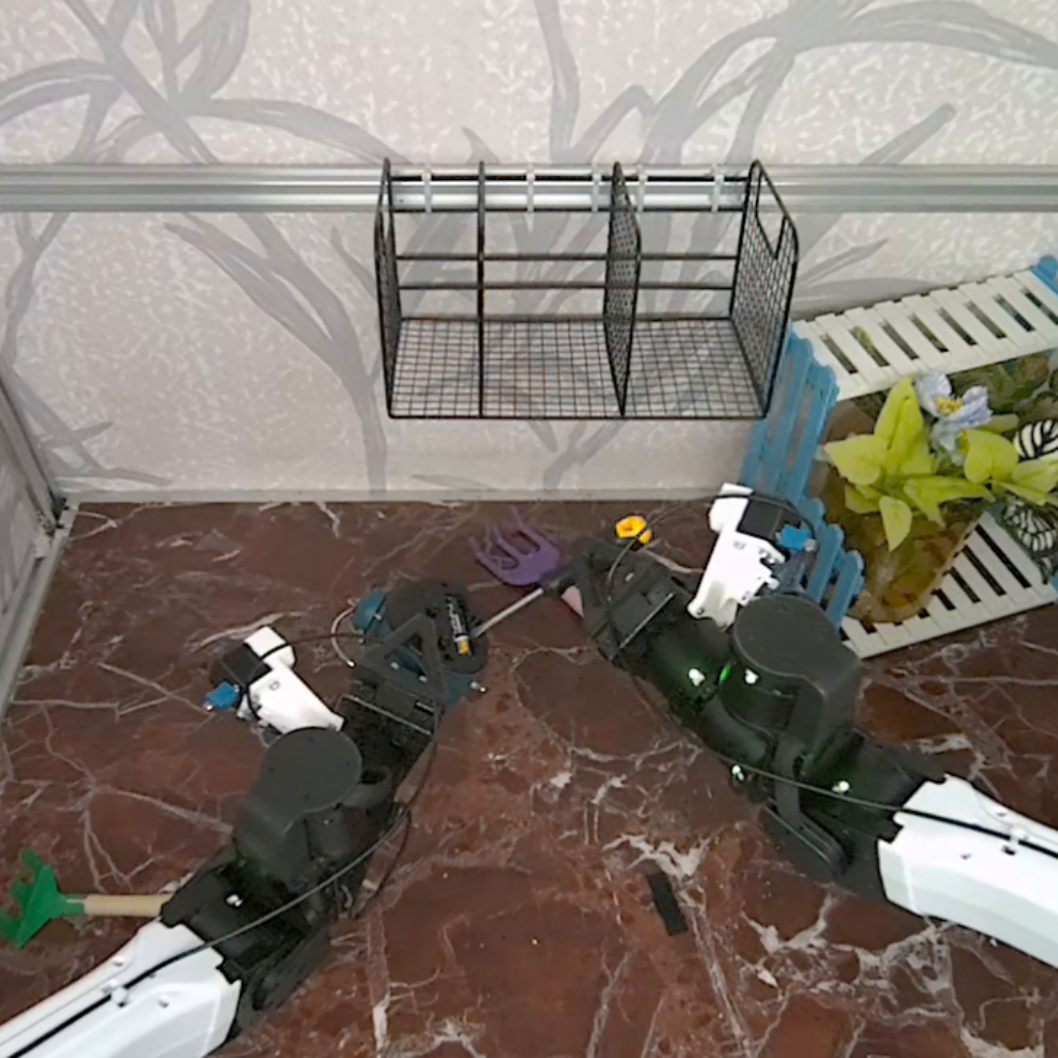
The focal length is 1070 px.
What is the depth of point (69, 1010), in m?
0.514
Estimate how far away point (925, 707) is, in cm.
105.5
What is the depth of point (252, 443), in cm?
121.5
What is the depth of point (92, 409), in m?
1.173
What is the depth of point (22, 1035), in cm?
49.6
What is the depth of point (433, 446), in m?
1.224
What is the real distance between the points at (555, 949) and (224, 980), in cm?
39.7
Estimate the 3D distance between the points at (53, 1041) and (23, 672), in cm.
66.9
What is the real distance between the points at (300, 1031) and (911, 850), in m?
0.527
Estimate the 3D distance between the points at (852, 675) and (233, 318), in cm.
77.0
